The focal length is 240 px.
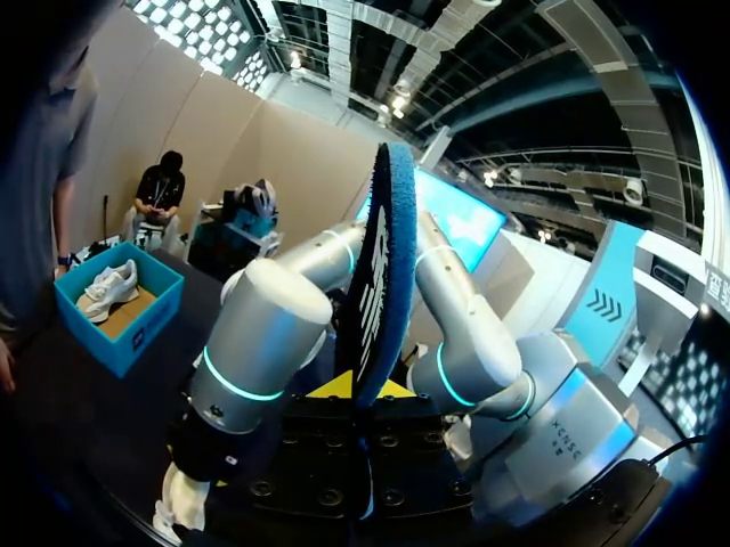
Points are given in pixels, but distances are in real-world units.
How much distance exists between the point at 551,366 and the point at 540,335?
9.1 cm

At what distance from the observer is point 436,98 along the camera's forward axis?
4364 mm

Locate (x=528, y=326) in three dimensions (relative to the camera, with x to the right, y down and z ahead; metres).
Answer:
(1.853, 0.528, 2.211)

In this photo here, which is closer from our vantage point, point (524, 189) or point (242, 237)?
point (242, 237)

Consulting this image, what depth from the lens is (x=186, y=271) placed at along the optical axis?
845 millimetres

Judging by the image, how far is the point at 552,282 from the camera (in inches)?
84.89

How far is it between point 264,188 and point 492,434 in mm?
2000

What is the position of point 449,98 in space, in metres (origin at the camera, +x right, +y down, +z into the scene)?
(1.966, -4.105, 4.076)

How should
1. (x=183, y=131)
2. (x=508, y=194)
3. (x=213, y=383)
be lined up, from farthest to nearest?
(x=508, y=194) > (x=183, y=131) > (x=213, y=383)

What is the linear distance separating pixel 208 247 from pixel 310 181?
3.784 ft

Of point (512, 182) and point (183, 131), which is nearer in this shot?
point (183, 131)

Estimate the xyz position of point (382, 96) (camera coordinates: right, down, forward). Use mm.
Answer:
(502, -4747, 4924)

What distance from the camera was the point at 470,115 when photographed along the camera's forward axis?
156.72 inches

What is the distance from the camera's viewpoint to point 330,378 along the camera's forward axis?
33.33 inches

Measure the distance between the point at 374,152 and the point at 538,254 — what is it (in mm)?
2380

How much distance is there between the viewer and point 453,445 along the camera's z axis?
1.514 metres

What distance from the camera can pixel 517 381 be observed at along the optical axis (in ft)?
1.266

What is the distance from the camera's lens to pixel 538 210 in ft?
16.947

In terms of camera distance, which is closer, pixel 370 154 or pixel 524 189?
pixel 370 154

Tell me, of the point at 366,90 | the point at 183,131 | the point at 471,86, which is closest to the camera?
the point at 183,131

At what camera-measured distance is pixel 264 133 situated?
2.027 metres

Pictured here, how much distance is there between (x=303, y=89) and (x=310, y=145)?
15.495ft

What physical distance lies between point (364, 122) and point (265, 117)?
454.9cm
